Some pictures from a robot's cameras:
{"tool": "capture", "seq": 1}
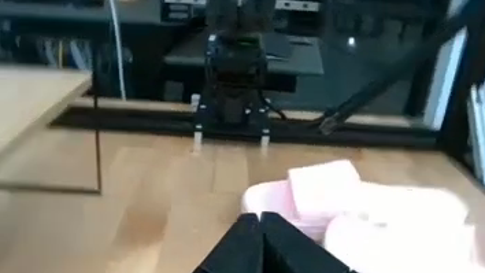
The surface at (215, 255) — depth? ~7.8 cm.
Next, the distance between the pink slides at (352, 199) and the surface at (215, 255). ~41.7 cm.
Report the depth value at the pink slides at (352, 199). ~47.4 cm.
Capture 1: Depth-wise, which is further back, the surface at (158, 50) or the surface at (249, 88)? The surface at (158, 50).
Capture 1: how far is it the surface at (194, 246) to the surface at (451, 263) ~23.7 cm.
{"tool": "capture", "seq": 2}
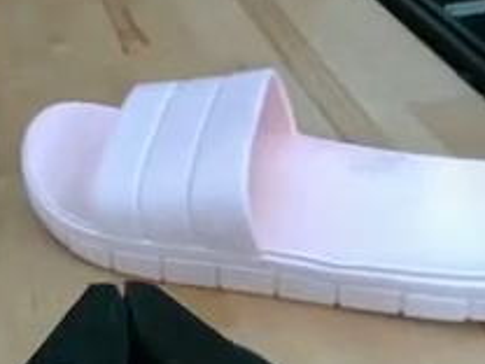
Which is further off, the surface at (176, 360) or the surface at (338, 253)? The surface at (338, 253).
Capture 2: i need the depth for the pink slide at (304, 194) ~35.5 cm.
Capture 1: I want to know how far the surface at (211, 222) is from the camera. ~49.8 cm.
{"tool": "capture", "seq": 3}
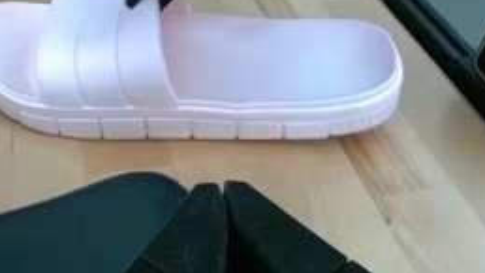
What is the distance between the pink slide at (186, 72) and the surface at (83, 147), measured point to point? ~7.1 cm.
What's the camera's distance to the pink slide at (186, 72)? ~33.9 cm.
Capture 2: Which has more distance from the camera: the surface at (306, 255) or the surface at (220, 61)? The surface at (220, 61).
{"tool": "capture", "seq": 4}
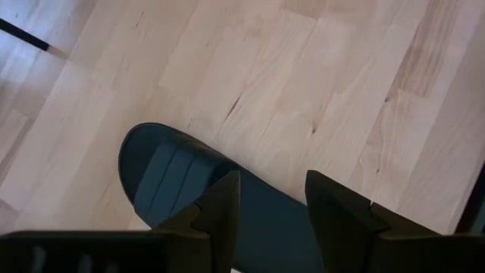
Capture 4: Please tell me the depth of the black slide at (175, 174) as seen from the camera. ~20.8 cm.
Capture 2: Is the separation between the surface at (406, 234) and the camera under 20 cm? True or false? False.
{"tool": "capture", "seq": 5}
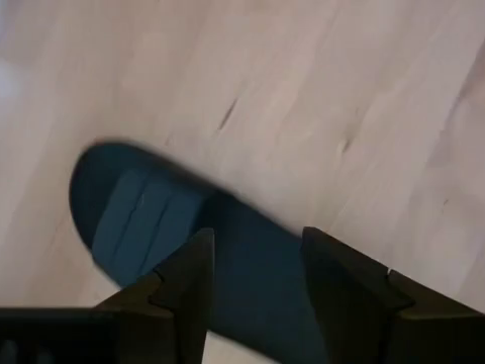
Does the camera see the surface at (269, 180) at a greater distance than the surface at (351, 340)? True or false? True.
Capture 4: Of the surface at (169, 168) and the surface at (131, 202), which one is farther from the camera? The surface at (131, 202).
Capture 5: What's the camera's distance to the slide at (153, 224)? ~18.7 cm.
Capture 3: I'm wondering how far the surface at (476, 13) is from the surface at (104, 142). ~203.9 cm.
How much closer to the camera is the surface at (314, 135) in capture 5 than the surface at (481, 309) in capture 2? 9.5 cm.
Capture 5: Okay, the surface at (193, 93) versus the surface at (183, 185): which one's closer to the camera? The surface at (183, 185).
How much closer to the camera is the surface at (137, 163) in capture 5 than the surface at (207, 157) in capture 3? 12.2 cm.
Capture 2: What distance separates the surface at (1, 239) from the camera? ~36.5 cm.
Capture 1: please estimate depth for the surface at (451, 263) ~35.6 cm.
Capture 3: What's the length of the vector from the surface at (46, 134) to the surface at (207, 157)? ~9.2 cm.
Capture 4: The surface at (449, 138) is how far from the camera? ~21.9 cm.
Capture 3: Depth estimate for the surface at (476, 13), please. ~214.1 cm.
